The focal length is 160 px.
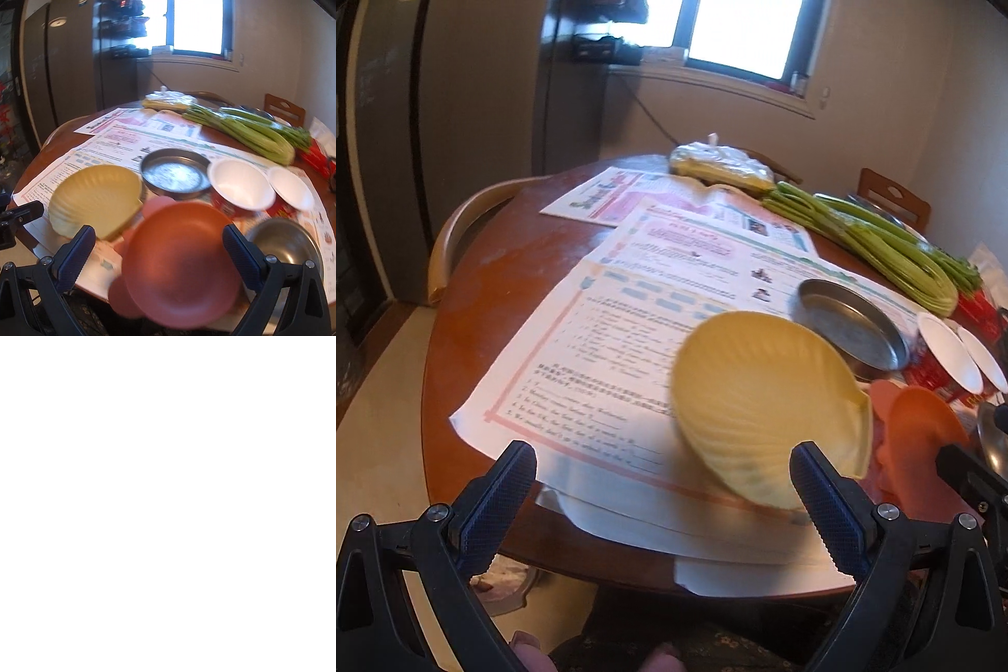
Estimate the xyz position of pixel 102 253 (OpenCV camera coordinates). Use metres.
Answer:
(-0.080, 0.104, 0.163)

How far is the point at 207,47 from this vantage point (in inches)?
44.68

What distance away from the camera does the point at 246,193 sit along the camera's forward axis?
25.5 cm

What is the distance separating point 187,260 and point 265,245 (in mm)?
111

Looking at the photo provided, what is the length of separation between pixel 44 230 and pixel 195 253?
220 millimetres

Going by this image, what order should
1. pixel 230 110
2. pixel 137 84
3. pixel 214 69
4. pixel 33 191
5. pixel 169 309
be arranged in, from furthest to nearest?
pixel 137 84 > pixel 214 69 > pixel 230 110 > pixel 33 191 > pixel 169 309

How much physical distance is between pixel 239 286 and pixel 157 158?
0.883ft

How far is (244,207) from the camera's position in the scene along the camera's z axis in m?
0.171

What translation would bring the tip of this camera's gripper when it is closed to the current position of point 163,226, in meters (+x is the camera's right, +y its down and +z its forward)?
(0.000, 0.026, 0.065)

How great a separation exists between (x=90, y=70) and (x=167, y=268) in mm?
1040

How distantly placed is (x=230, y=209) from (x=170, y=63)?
1435 mm

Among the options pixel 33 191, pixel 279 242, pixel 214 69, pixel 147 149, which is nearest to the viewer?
pixel 279 242

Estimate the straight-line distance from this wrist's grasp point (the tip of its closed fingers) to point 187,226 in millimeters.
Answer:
82

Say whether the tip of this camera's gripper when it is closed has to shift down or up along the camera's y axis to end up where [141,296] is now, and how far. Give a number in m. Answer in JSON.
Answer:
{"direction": "down", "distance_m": 0.078}

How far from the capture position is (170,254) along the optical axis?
6.68 inches

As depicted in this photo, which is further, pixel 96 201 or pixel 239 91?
pixel 239 91

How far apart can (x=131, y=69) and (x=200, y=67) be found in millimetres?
600

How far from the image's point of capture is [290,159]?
1.096ft

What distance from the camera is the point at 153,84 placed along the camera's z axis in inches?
53.63

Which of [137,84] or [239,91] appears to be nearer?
[239,91]

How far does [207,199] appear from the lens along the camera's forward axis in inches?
9.69

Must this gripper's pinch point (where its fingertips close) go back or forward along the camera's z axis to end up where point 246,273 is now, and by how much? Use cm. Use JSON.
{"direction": "back", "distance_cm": 5.9}

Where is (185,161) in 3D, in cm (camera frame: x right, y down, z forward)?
(3.6, -1.3, 33.1)

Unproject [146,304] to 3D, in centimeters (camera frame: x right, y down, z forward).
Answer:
(-1.9, 12.8, 10.7)

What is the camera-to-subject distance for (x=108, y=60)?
841mm

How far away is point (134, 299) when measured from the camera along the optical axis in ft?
0.353
